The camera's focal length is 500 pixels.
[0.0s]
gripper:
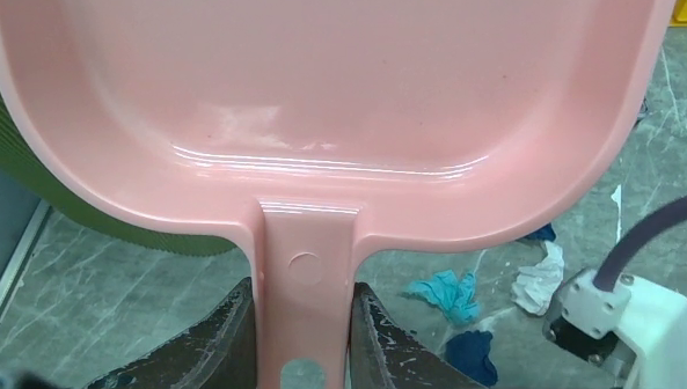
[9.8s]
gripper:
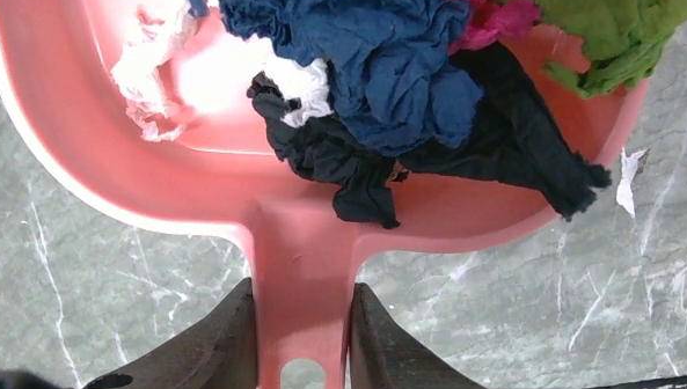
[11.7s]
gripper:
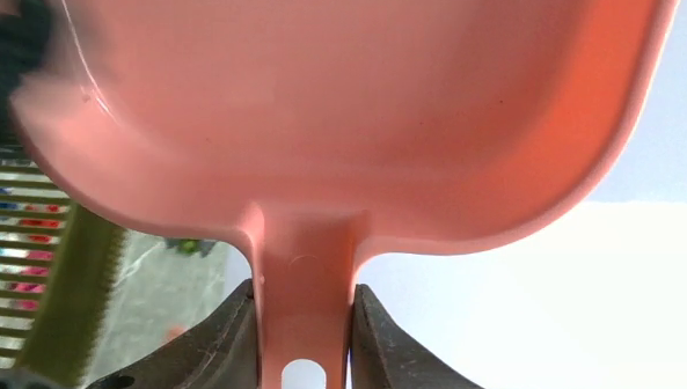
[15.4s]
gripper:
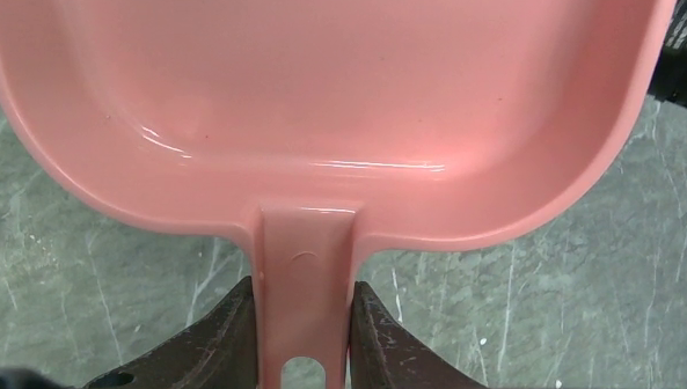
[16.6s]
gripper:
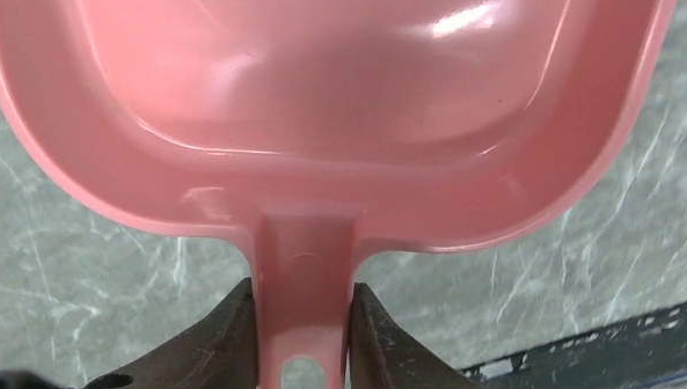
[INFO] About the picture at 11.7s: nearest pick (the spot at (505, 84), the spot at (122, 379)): spot at (122, 379)
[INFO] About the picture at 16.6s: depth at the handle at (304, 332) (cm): 13.2
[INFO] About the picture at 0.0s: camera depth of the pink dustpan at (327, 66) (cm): 13.1
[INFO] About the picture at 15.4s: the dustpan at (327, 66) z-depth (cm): 12.9
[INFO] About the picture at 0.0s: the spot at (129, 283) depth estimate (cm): 41.4
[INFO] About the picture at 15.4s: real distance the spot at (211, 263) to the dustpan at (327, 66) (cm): 24.4
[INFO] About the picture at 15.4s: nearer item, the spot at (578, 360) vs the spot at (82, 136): spot at (82, 136)
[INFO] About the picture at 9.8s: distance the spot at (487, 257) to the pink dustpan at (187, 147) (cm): 16.8
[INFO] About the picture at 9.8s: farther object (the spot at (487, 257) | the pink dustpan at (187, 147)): spot at (487, 257)
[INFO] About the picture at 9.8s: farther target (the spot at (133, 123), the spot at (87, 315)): spot at (87, 315)
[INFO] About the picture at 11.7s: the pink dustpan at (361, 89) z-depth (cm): 13.3
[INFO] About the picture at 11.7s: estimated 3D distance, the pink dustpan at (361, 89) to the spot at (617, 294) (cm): 98.2
